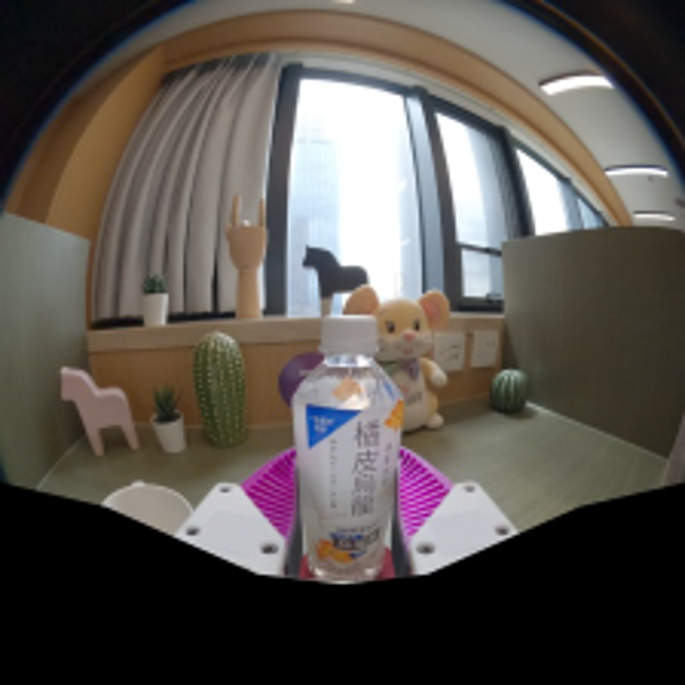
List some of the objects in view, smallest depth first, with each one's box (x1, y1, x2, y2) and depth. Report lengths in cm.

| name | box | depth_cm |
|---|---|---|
| magenta plastic basket | [242, 446, 453, 541] | 9.7 |
| small potted plant | [150, 385, 187, 453] | 35.4 |
| tall green cactus | [193, 333, 248, 446] | 37.1 |
| small potted plant | [144, 275, 168, 327] | 41.0 |
| mouse plush toy | [342, 284, 450, 431] | 43.3 |
| round green cactus | [489, 370, 529, 413] | 48.3 |
| purple ball | [278, 352, 324, 407] | 48.9 |
| wooden hand model | [226, 196, 266, 318] | 51.8 |
| black horse figurine | [303, 248, 367, 315] | 55.9 |

